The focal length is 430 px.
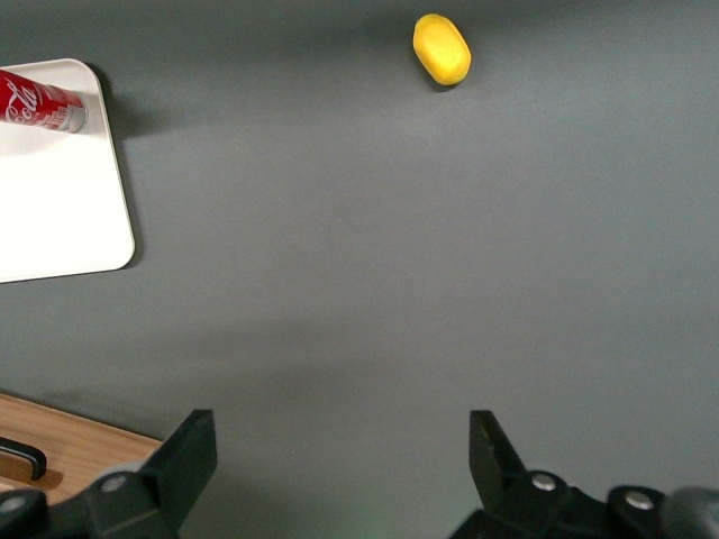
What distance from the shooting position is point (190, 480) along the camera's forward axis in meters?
0.12

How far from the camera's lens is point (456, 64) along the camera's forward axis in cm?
50.7

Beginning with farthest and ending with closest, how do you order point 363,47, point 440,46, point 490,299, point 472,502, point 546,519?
point 472,502 > point 490,299 > point 363,47 > point 440,46 > point 546,519

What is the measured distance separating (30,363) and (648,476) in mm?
918

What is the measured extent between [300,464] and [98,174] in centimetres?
49.5

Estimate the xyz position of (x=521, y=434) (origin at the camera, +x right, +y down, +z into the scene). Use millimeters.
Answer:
(227, 238, 624)

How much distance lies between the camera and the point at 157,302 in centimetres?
60.1

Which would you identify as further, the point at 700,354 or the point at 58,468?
the point at 700,354

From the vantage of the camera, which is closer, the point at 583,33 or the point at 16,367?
the point at 583,33

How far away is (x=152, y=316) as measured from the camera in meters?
0.60

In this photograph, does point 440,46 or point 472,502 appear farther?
point 472,502

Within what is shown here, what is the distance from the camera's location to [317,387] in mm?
618

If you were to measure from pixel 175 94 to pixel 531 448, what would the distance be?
27.22 inches

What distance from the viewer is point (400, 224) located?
22.58 inches

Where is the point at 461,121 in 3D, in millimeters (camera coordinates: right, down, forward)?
(123, -189, 549)

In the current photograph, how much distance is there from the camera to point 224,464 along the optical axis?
643mm

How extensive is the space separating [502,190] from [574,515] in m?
0.52

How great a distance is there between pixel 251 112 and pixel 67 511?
529 mm

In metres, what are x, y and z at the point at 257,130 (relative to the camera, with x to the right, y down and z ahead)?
(-0.138, -0.180, 0.556)

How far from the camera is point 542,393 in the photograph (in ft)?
2.01

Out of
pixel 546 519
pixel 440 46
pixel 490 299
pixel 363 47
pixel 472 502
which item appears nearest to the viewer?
pixel 546 519

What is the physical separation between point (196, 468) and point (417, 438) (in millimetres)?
551

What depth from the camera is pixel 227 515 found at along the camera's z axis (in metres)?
0.66
